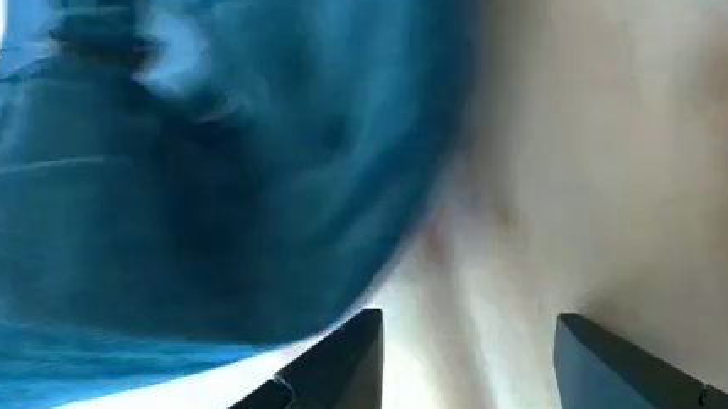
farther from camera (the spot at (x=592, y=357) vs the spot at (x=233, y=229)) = The spot at (x=233, y=229)
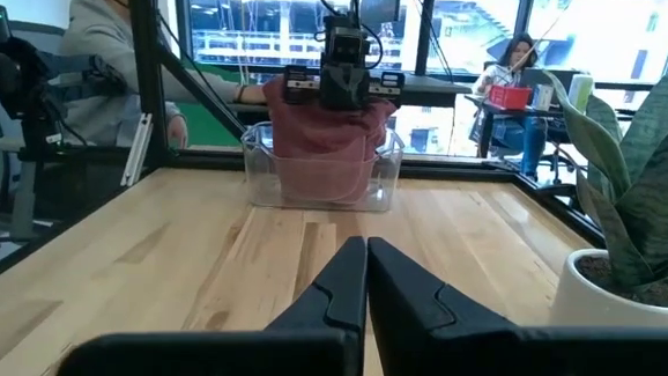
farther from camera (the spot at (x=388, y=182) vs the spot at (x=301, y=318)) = The spot at (x=388, y=182)
